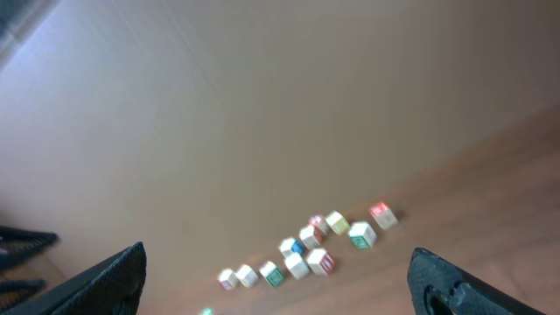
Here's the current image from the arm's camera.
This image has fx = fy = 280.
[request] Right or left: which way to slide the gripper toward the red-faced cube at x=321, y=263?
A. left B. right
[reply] B. right
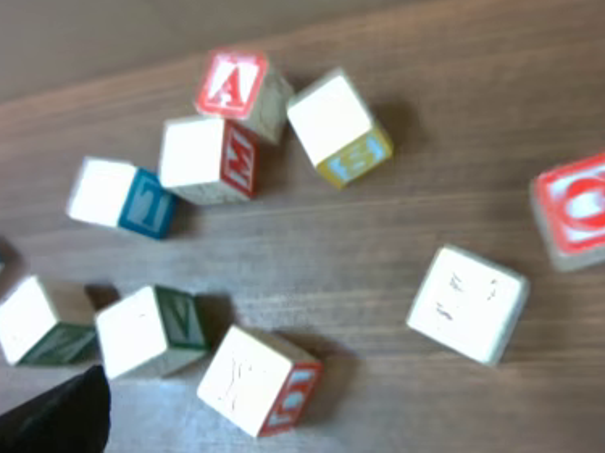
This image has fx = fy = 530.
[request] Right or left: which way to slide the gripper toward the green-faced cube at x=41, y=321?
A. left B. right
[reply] A. left
